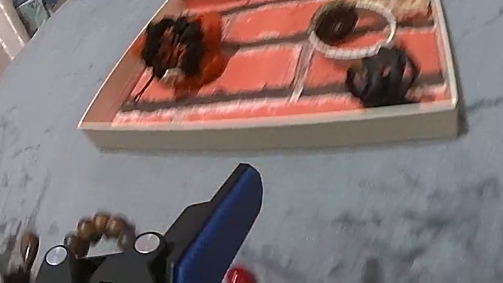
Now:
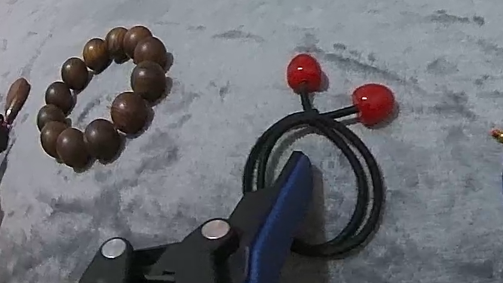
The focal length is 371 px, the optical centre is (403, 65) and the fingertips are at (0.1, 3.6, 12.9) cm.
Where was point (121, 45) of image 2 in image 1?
[107, 228]
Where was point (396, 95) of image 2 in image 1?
out of view
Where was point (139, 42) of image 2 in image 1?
[119, 233]
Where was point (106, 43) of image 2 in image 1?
[93, 224]
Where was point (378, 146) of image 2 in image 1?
out of view
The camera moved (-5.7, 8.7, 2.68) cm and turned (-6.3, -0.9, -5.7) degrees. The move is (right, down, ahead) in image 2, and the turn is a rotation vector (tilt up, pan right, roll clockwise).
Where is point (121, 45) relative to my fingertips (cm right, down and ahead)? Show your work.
In image 1: (107, 228)
Lens distortion: too large to triangulate
Depth ≈ 16.9 cm
Right of the camera ≈ -16.4 cm
Down from the camera ≈ -1.2 cm
Offset = (right, down, depth) - fingertips = (-16.4, -1.2, 16.9) - (0.1, 3.6, 12.9) = (-16.5, -4.8, 4.0) cm
Is that point where the fingertips would close? no
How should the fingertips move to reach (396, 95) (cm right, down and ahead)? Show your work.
In image 1: out of view, so can't triangulate
Depth ≈ 15.1 cm
Right of the camera = (x - centre x) * depth / focal length = (396 - 403) * 15.1 / 371 = -0.3 cm
Down from the camera = (y - centre y) * depth / focal length = (95 - 65) * 15.1 / 371 = 1.2 cm
Offset = (right, down, depth) - fingertips = (-0.3, 1.2, 15.1) - (0.1, 3.6, 12.9) = (-0.4, -2.4, 2.2) cm
Is that point where the fingertips would close? no
